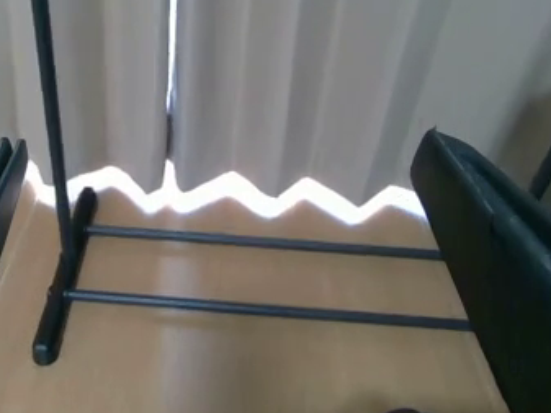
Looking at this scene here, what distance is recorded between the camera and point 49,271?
0.931 meters

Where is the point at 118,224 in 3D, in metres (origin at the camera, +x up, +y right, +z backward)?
(-0.036, -0.321, -1.060)

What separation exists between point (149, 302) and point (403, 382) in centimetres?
42.5

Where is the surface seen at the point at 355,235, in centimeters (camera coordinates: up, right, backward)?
(-5.6, 15.4, -113.3)

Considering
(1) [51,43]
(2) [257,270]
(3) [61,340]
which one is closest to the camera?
(1) [51,43]

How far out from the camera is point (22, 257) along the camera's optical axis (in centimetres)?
94.8

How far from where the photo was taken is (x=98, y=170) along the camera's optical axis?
3.680ft

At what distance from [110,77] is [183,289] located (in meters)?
0.428

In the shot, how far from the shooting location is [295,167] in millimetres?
1133

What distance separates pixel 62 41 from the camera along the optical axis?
0.886 meters

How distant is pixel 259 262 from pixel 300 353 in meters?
0.200

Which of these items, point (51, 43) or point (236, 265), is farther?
point (236, 265)

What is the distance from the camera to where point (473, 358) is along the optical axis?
954mm

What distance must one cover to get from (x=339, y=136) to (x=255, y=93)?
0.191 meters

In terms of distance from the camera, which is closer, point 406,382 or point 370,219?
point 406,382

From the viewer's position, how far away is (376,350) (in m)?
0.935

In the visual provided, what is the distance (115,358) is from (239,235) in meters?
0.345

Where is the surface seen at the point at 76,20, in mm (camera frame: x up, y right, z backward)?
(329, -349, -879)

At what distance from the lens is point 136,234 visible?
102.2 centimetres

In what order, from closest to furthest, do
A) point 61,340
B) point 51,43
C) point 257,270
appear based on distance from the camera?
point 51,43 → point 61,340 → point 257,270

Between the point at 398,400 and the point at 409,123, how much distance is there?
0.513 meters

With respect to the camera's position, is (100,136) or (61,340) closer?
(61,340)

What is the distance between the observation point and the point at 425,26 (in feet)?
3.076
